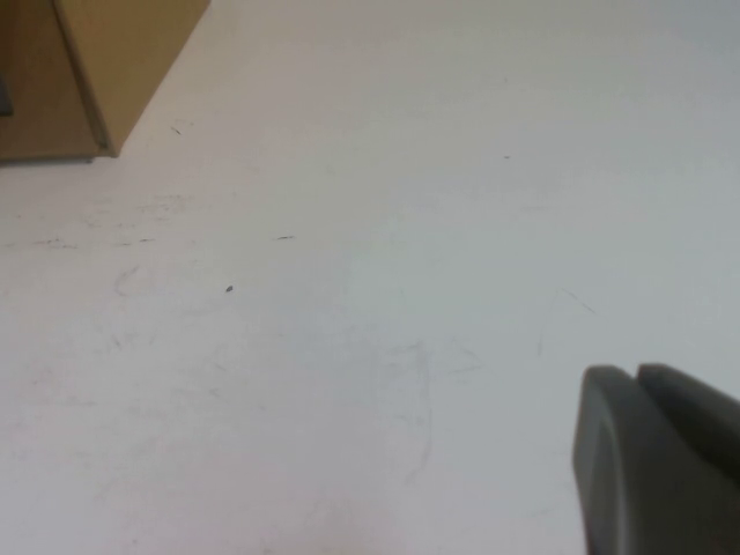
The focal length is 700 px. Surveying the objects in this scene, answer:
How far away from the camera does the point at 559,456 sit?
0.267 meters

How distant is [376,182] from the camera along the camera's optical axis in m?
0.429

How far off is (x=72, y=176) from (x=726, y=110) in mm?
432

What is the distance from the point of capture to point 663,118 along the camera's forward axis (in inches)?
18.05

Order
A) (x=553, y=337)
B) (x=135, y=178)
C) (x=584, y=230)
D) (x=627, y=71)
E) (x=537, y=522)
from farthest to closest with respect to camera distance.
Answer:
(x=627, y=71) > (x=135, y=178) > (x=584, y=230) > (x=553, y=337) > (x=537, y=522)

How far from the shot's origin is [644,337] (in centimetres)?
31.1

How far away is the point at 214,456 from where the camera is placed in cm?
28.1

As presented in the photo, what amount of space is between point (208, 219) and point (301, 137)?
107 mm

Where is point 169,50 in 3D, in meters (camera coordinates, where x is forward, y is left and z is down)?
(0.591, 0.160, -0.204)

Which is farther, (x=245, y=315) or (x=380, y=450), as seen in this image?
(x=245, y=315)

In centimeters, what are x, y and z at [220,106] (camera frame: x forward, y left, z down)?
(52.9, 10.5, -14.1)

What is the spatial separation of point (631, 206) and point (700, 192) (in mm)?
41

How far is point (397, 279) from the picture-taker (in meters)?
0.357

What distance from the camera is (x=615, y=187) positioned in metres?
0.402

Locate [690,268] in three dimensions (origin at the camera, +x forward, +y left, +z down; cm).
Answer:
(34.3, -16.1, -1.2)

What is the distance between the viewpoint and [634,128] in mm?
452

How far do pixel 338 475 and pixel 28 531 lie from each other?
117 mm

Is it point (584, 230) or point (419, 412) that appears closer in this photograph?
point (419, 412)

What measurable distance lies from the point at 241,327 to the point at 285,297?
0.094 ft

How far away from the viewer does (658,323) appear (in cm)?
31.7

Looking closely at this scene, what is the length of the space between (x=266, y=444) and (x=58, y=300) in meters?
0.157

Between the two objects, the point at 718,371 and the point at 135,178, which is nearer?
the point at 718,371

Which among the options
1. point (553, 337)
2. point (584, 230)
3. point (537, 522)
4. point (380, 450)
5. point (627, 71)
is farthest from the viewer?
point (627, 71)
